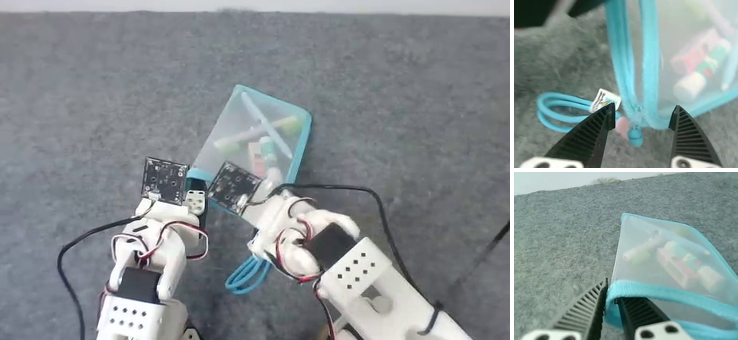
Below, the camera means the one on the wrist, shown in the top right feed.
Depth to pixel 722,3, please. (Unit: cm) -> 21.9 cm
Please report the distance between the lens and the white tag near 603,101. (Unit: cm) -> 19.0 cm
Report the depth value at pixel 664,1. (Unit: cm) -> 20.4 cm
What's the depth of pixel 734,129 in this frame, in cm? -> 21.9 cm
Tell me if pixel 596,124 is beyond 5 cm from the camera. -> Yes
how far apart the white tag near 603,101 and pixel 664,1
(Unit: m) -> 0.142 m
